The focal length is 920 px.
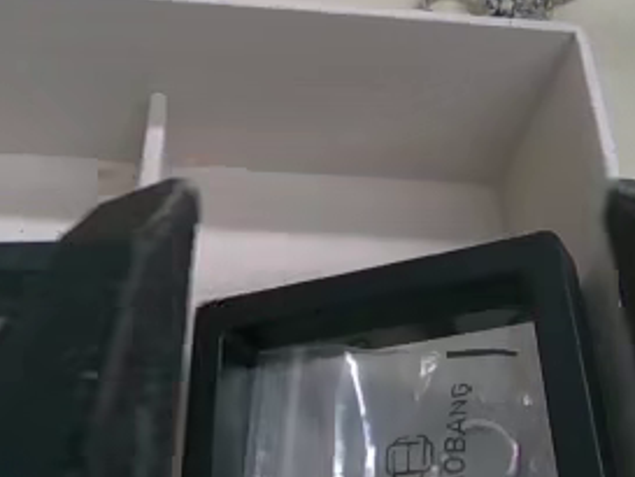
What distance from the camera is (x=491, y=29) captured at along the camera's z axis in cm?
16.9

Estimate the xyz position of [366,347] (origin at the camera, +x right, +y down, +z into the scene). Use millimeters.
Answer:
(9, 19, 170)

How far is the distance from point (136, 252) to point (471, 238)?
0.137 meters

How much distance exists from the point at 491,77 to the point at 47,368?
0.133 metres

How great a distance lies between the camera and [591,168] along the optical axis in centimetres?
16.2

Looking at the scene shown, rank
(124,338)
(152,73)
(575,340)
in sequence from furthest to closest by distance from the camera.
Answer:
(152,73) > (575,340) > (124,338)

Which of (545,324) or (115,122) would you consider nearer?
(545,324)

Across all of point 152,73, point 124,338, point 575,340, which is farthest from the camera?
point 152,73

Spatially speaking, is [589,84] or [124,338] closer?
[124,338]

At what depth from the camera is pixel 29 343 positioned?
0.068 meters

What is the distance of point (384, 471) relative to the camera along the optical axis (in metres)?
0.161

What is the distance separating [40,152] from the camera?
7.65 inches

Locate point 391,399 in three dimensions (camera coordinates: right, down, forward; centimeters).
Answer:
(1.3, 2.7, 16.5)

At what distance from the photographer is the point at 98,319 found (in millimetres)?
69

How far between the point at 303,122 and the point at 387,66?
0.072 ft

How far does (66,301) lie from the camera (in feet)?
0.233

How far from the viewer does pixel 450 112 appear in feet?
0.615

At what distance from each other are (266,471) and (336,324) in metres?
0.028

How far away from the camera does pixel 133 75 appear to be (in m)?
0.176

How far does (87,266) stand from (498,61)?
121 millimetres

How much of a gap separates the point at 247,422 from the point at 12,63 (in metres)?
0.080

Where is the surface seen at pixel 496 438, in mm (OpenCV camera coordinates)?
(29, 32, 155)

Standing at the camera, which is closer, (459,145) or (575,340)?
(575,340)
